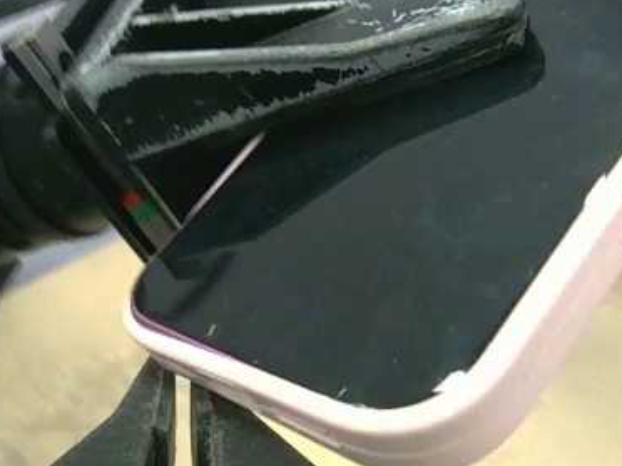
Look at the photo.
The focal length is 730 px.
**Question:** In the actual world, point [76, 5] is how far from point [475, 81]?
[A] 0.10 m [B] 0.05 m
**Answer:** [A]

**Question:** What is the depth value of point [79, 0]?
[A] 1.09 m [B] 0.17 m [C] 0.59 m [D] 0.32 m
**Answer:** [B]

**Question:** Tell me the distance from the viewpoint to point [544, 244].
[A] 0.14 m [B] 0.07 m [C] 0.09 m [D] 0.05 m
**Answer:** [C]

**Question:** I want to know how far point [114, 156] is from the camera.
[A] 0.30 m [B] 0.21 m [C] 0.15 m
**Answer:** [C]

